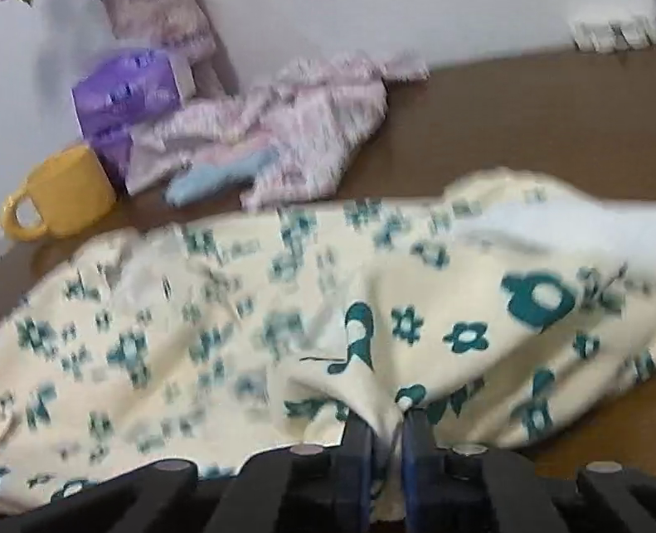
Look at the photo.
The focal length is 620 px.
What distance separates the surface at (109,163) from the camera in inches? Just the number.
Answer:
29.2
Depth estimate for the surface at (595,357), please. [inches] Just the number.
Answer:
8.9
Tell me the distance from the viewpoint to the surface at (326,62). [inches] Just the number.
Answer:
28.0
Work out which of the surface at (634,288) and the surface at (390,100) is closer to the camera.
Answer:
surface at (634,288)
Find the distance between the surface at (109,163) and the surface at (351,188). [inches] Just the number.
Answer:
14.5
